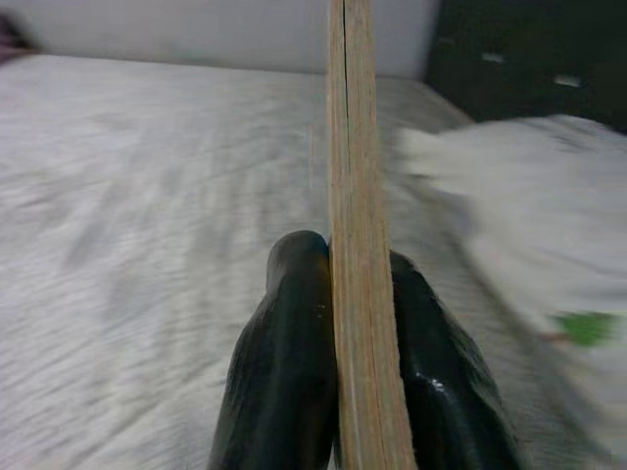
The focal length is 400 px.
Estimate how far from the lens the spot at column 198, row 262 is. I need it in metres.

Roughly 0.493 m.

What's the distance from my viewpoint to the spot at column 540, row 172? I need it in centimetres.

Roughly 46.9 cm.

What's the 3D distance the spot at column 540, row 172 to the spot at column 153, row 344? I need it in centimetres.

Roughly 46.7 cm.

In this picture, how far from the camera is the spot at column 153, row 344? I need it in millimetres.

Roughly 387 mm.

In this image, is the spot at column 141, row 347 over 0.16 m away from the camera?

Yes.

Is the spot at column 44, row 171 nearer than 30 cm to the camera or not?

No.

